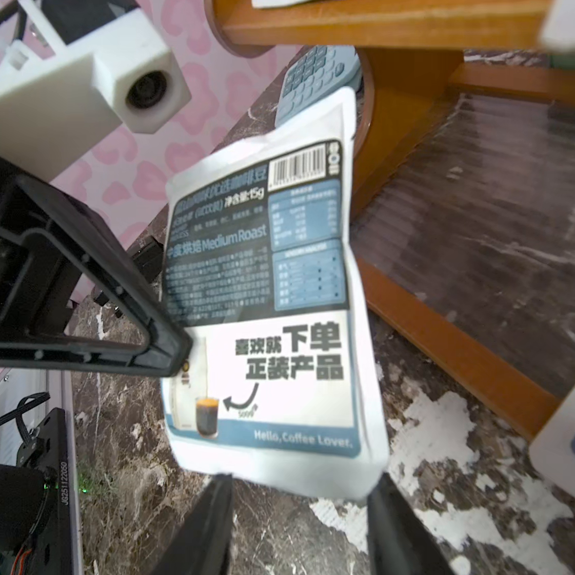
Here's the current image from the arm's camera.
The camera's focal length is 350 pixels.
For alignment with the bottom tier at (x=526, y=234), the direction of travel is right.
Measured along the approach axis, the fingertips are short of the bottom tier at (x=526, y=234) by 14.0 cm.
